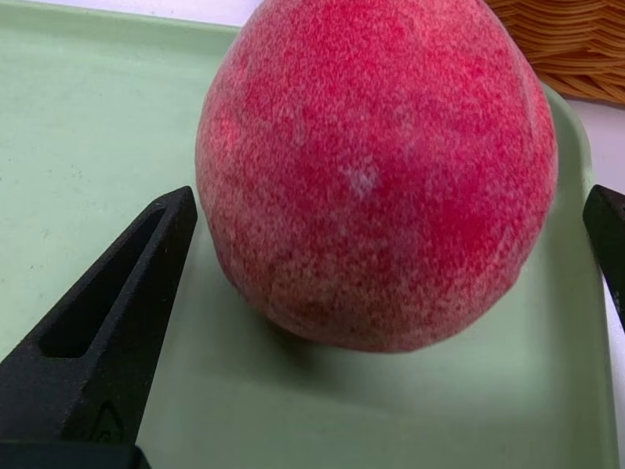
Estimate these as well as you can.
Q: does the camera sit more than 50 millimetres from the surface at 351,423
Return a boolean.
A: True
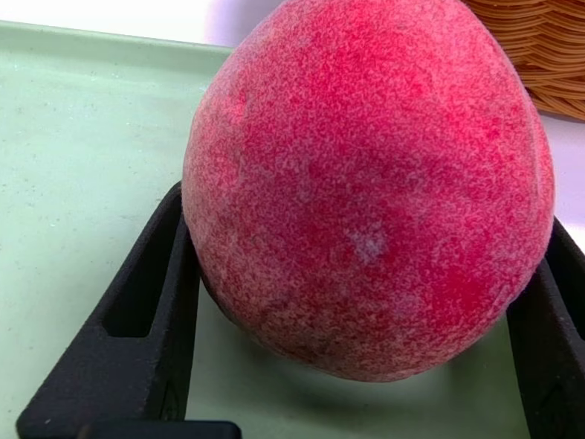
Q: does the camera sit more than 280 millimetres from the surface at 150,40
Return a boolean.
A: False
